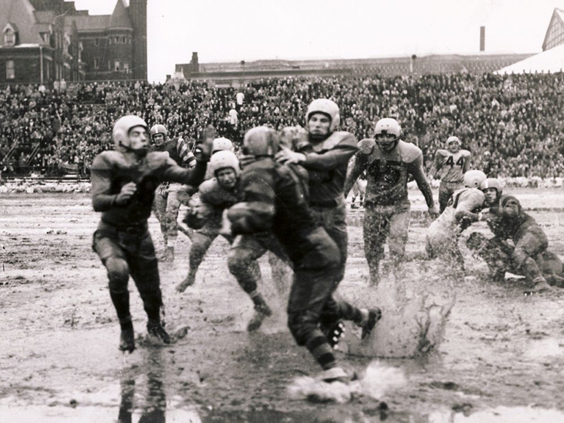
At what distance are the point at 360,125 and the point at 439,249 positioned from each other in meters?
23.8

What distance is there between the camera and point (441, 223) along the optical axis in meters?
9.63

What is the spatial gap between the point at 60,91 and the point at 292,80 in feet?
41.9

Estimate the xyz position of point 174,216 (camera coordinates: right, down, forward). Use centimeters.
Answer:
(-162, 8, 1188)

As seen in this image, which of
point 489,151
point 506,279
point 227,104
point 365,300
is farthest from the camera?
point 227,104

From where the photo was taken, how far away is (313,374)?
5.58 meters

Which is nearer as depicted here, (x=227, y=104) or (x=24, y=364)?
(x=24, y=364)

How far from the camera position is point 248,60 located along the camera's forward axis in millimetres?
70562

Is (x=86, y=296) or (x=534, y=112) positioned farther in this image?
(x=534, y=112)

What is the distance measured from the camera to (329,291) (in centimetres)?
533

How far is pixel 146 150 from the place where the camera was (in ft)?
21.0

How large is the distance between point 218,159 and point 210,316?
2291mm

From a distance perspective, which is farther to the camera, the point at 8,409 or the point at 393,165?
the point at 393,165

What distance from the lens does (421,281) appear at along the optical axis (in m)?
9.57

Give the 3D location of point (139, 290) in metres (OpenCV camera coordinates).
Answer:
(-1.19, 0.66, 6.57)

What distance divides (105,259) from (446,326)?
3.18 meters

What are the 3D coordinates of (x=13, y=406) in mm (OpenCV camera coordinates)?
(-1698, 1235, 4965)

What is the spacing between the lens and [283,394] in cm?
513

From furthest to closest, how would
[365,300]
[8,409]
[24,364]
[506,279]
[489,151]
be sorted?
1. [489,151]
2. [506,279]
3. [365,300]
4. [24,364]
5. [8,409]

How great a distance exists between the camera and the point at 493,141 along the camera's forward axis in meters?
31.3

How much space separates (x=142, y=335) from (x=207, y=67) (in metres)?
68.1

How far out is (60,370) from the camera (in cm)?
588

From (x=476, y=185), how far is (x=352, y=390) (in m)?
5.26
